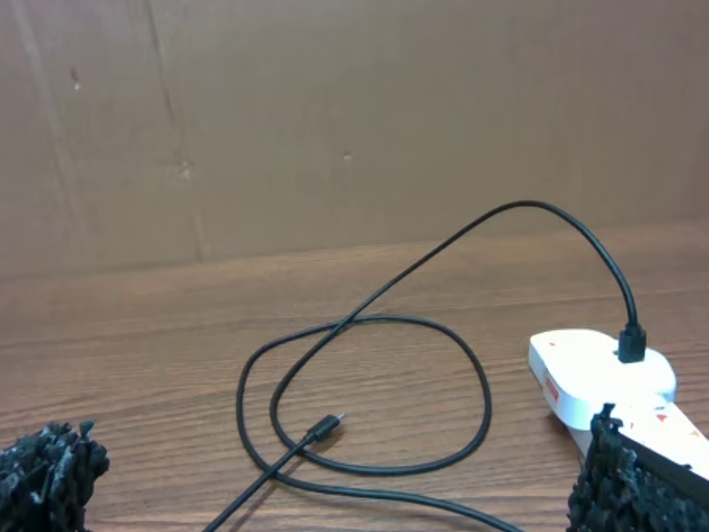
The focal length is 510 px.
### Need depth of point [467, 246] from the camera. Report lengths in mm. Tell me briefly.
The depth of point [467, 246] is 623 mm.

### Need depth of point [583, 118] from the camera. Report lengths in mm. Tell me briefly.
The depth of point [583, 118] is 591 mm.

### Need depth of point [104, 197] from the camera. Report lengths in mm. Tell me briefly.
The depth of point [104, 197] is 607 mm.

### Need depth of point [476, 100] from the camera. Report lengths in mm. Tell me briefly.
The depth of point [476, 100] is 578 mm.

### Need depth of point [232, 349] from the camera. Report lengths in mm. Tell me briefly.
The depth of point [232, 349] is 456 mm.

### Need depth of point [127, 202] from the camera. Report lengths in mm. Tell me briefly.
The depth of point [127, 202] is 610 mm.

